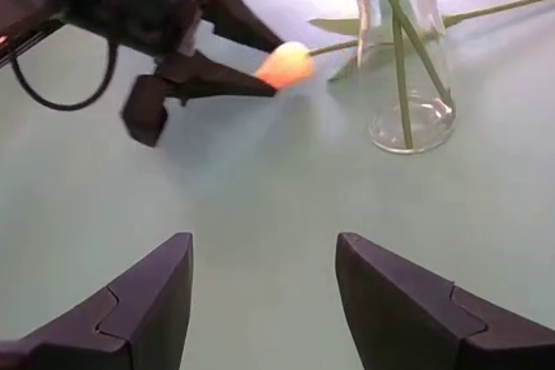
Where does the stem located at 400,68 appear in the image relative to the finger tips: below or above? above
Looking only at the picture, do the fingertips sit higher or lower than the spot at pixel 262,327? higher
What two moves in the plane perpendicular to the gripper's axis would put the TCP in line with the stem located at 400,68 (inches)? 3.3 right / 1.3 up
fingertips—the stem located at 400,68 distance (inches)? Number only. 7.0
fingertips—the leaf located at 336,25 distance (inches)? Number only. 12.3
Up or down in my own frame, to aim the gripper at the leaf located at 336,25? up
